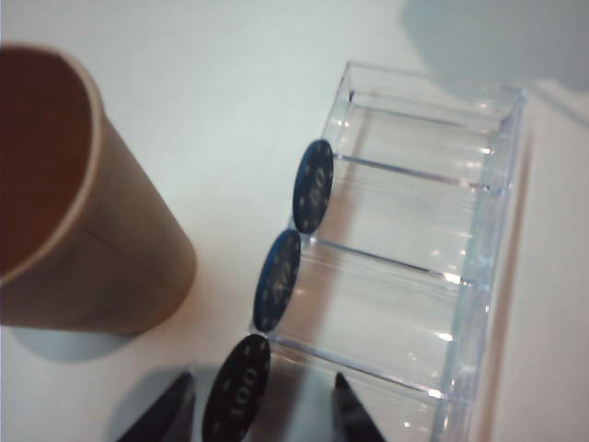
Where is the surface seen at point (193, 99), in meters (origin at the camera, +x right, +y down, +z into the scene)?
(-0.057, -0.064, 0.218)

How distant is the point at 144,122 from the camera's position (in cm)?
21.6

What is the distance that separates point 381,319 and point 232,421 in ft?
0.215

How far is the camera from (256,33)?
0.233 meters

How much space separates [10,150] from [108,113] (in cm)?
9.9

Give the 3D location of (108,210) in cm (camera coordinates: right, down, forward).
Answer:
(-4.7, -0.3, 10.1)

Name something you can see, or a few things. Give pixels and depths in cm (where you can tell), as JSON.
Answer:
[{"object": "clear plastic tray", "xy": [479, 277]}, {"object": "tan paper cup", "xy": [101, 277], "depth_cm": 11.2}]

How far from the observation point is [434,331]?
15.9 cm

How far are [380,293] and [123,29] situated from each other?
211 mm

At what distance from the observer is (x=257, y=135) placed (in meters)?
0.205

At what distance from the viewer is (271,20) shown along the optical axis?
0.236m

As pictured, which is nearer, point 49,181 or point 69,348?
point 49,181

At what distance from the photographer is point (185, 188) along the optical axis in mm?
197

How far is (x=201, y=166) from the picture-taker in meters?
0.201

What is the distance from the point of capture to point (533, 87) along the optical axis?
199mm

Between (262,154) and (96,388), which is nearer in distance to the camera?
(96,388)

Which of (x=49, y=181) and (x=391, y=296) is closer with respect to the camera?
(x=49, y=181)

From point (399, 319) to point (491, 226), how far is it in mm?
55
